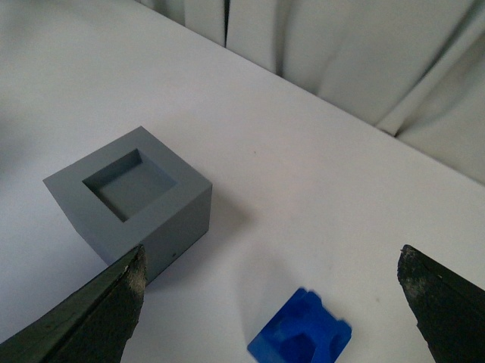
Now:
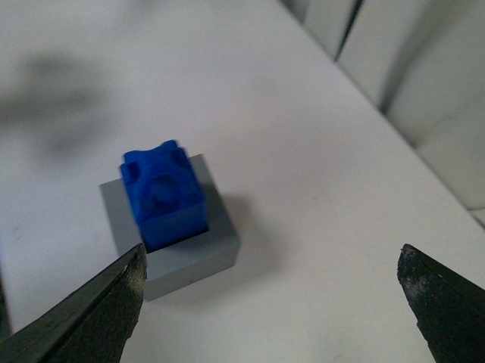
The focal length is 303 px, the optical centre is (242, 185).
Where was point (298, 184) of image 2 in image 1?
[236, 146]
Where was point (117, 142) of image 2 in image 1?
[38, 162]
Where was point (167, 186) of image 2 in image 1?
moved
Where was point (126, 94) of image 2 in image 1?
[30, 117]
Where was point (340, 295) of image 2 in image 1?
[310, 218]
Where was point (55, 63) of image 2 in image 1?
out of view
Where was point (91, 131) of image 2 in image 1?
[2, 161]
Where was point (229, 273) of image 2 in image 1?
[207, 237]
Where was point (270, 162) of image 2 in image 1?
[203, 136]
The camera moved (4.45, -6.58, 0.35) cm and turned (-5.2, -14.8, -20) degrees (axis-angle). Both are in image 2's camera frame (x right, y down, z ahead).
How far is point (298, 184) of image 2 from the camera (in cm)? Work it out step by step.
In image 1: (236, 146)
Lens distortion: small
With the camera's turn undone = (236, 146) rotated by (5.2, 14.8, 20) degrees = (334, 131)
Parallax in y = 131 − 184 = -53 px
Pixels from centre = 131 − 185 = -54 px
Depth = (focal length × move down − pixels from centre × move ahead) ÷ parallax = (303 × (-6.58) − (-54) × 0.35) ÷ (-53) = (-1993.74 − (-18.9)) ÷ (-53) = -1974.84 ÷ (-53) = 37.3 cm
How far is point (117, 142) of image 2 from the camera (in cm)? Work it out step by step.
In image 1: (38, 162)
Lens distortion: small
With the camera's turn undone = (38, 162) rotated by (5.2, 14.8, 20) degrees = (155, 90)
Parallax in y = 90 − 142 = -52 px
Pixels from centre = 90 − 185 = -95 px
Depth = (focal length × move down − pixels from centre × move ahead) ÷ parallax = (303 × (-6.58) − (-95) × 0.35) ÷ (-52) = (-1993.74 − (-33.25)) ÷ (-52) = -1960.49 ÷ (-52) = 37.7 cm
